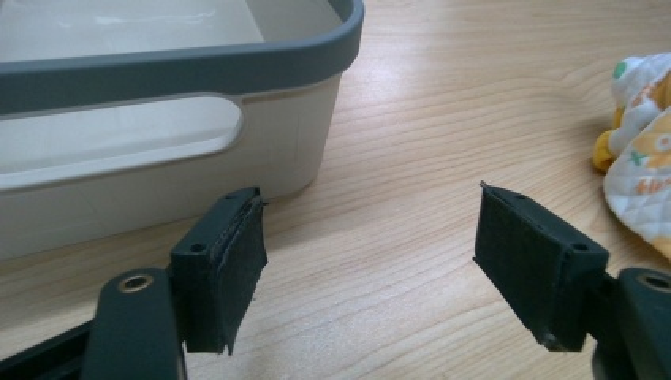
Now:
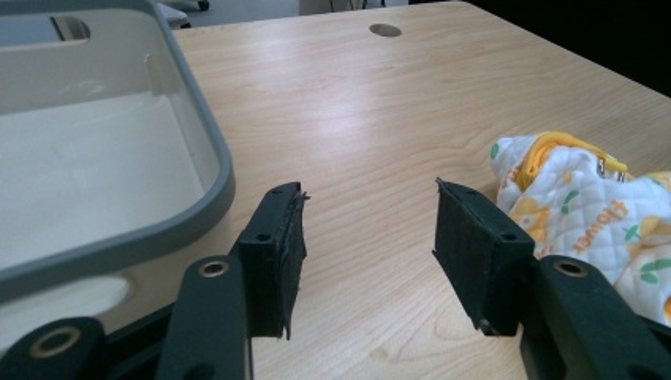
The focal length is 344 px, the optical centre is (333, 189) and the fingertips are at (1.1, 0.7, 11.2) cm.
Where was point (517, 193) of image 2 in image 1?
[655, 111]
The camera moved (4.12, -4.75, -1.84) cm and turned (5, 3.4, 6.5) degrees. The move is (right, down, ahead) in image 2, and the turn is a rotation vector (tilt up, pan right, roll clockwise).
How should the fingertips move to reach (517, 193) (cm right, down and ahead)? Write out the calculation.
Match in image 1: (655, 111)
Lens distortion: small
Corrected for the turn = (655, 111) rotated by (-5, -3.4, -6.5) degrees = (605, 113)
Parallax in x = 605 - 517 = 88 px
Pixels from centre = 605 - 333 = 272 px
Depth = (focal length × move right - pixels from centre × move ahead) / parallax = (344 × 4.12 - 272 × (-1.84)) / 88 = (1417.28 - (-500.48)) / 88 = 1917.76 / 88 = 21.8 cm
Right of the camera = (x - centre x) × depth / focal length = (517 - 333) × 21.8 / 344 = 11.7 cm
Down from the camera = (y - centre y) × depth / focal length = (193 - 189) × 21.8 / 344 = 0.3 cm
Offset = (right, down, depth) - fingertips = (11.7, 0.3, 21.8) - (1.1, 0.7, 11.2) = (10.6, -0.4, 10.6) cm
Is that point where the fingertips would close? no
